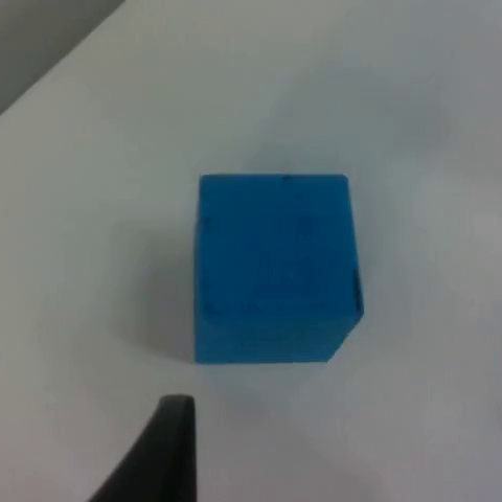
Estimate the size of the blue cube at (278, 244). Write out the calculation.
Real span ≈ 6.7 cm
Opposite edges: (278, 175), (278, 361)
Span in the image = 361 - 175 = 186 px
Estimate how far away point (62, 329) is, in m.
0.24
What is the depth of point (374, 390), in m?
0.23
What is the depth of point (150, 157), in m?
0.28
